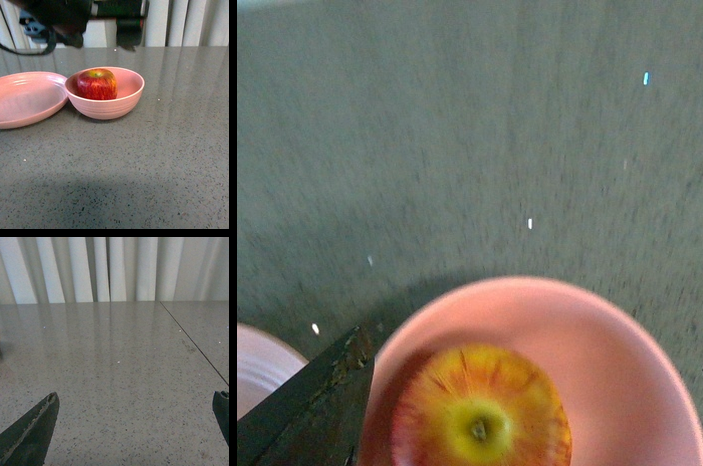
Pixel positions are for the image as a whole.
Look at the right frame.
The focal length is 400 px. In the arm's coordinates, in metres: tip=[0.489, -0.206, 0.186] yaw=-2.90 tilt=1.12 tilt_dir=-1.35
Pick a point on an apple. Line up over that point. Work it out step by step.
Apple: pixel (481, 426)
Spot straight below the gripper: (511, 387)
Offset right in the picture: about -0.010 m
Offset up in the picture: about -0.013 m
Picture right, in the arm's axes = (cos(yaw), sin(yaw)) = (cos(-2.90), sin(-2.90)) = (-0.971, -0.239)
Picture up, in the arm's axes = (-sin(yaw), cos(yaw)) = (0.239, -0.971)
Move = offset right * picture right + offset up * picture up = -0.010 * (-0.971, -0.239) + (-0.013) * (0.239, -0.971) = (0.007, 0.015) m
New position = tip + move = (0.489, -0.206) + (0.007, 0.015) = (0.496, -0.191) m
Length of the move = sqrt(0.007^2 + 0.015^2) = 0.017 m
Lined up to begin with (within 0.02 m)? 0.017 < 0.02, so yes
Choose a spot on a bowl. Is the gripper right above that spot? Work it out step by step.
Bowl: pixel (627, 371)
Spot straight below the gripper: (511, 387)
Offset right in the picture: about 0.052 m
Offset up in the picture: about 0.013 m
Picture right, in the arm's axes = (cos(yaw), sin(yaw)) = (cos(-2.90), sin(-2.90)) = (-0.971, -0.239)
Picture up, in the arm's axes = (-sin(yaw), cos(yaw)) = (0.239, -0.971)
Move = offset right * picture right + offset up * picture up = 0.052 * (-0.971, -0.239) + 0.013 * (0.239, -0.971) = (-0.047, -0.025) m
New position = tip + move = (0.489, -0.206) + (-0.047, -0.025) = (0.442, -0.231) m
Length of the move = sqrt((-0.047)^2 + (-0.025)^2) = 0.053 m
Lined up (within 0.02 m)? 0.053 >= 0.02, so no
